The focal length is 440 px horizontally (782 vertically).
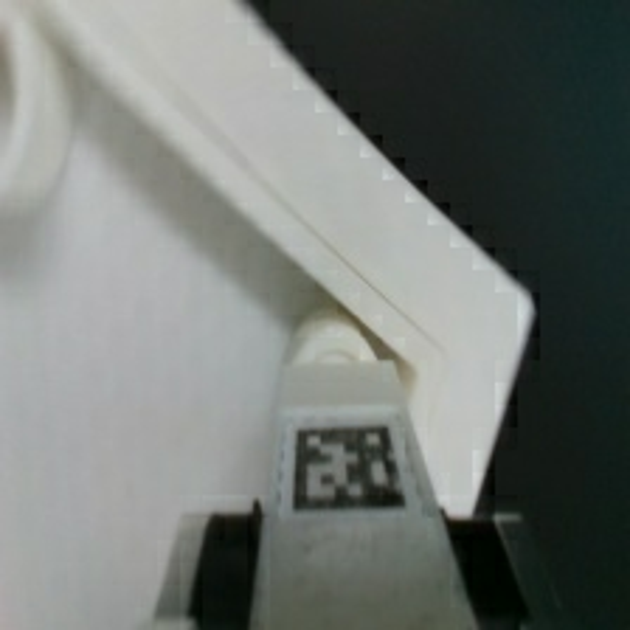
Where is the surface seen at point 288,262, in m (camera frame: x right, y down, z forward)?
(-0.011, -0.009, 0.154)

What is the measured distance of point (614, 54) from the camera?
160 mm

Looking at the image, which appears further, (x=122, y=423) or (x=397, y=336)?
(x=122, y=423)

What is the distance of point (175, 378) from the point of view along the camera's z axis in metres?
0.154

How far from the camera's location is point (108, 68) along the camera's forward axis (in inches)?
4.74

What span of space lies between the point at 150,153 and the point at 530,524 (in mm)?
157

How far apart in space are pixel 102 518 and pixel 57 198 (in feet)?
0.208

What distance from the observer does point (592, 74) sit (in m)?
0.160

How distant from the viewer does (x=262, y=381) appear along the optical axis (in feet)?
0.514

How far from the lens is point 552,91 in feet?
0.523

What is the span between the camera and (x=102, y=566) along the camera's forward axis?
0.515ft

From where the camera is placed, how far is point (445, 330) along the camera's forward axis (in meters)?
0.133

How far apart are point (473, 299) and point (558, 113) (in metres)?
0.061

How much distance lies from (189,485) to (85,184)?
0.219 feet

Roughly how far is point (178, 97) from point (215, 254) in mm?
38

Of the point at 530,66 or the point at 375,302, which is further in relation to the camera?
the point at 530,66

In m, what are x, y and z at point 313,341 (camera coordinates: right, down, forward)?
(-0.002, 0.006, 0.138)

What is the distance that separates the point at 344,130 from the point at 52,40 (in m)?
0.088

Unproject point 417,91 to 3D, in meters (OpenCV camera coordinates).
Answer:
(0.034, -0.043, 0.156)

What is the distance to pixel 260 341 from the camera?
0.155m

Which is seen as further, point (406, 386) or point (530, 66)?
point (530, 66)
